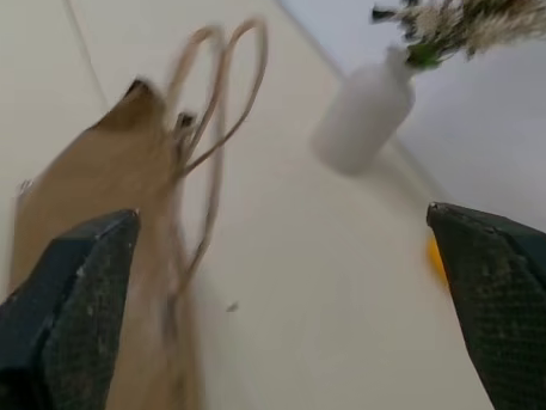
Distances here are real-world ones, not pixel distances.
**Question:** Checking: how far is the spot at (421, 38) from the spot at (393, 14)?
**Answer:** I'd say 38 mm.

**Question:** Checking: how far is the spot at (460, 16) from the spot at (103, 334)?
**Answer:** I'd say 436 mm.

**Question:** Checking: how far is the spot at (417, 191) from the spot at (16, 191)?
**Answer:** I'd say 467 mm.

